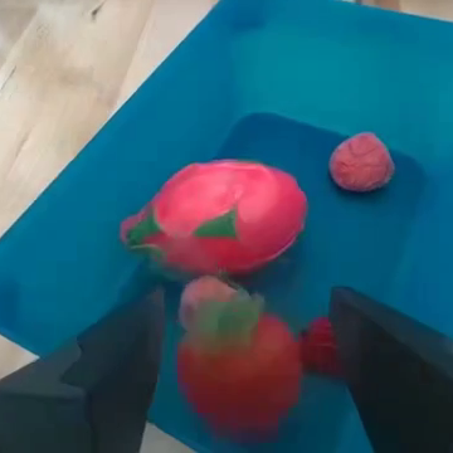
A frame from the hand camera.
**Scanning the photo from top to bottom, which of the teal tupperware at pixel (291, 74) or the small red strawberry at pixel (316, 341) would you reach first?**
the teal tupperware

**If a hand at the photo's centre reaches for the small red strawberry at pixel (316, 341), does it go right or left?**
right

